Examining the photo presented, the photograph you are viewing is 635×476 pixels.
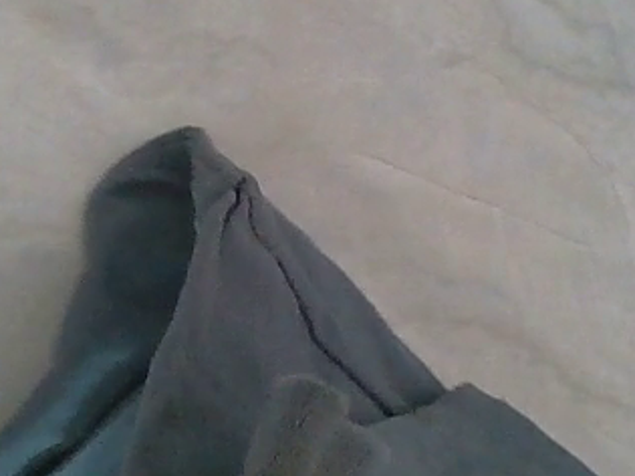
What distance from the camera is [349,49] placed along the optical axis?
0.947 ft

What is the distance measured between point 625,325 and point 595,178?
6.0 cm

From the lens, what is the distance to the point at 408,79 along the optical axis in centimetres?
29.6

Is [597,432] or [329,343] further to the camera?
[597,432]

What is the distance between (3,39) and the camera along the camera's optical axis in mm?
246

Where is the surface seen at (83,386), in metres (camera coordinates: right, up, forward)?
(-0.071, -0.045, 0.235)

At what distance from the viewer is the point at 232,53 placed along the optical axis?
0.895 feet

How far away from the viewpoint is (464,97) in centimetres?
30.4

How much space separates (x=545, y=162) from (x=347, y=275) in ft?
0.31

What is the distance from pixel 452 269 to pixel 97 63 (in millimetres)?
146

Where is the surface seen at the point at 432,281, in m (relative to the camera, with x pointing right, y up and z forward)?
(0.041, -0.016, 0.294)

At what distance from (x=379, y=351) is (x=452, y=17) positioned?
129 mm

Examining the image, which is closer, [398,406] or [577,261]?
[398,406]

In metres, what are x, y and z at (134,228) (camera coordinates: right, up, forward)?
(-0.059, 0.003, 0.252)

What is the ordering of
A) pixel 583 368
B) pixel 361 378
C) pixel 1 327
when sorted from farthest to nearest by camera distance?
pixel 583 368
pixel 361 378
pixel 1 327

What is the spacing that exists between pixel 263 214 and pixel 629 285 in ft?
0.52

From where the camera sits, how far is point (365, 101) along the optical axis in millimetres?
289

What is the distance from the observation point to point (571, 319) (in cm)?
31.5

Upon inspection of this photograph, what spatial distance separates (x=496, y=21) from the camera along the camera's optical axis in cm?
31.1

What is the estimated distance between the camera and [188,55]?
0.27 meters

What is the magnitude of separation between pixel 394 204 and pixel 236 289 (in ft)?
0.25

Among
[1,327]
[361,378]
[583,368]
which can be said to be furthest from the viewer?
[583,368]
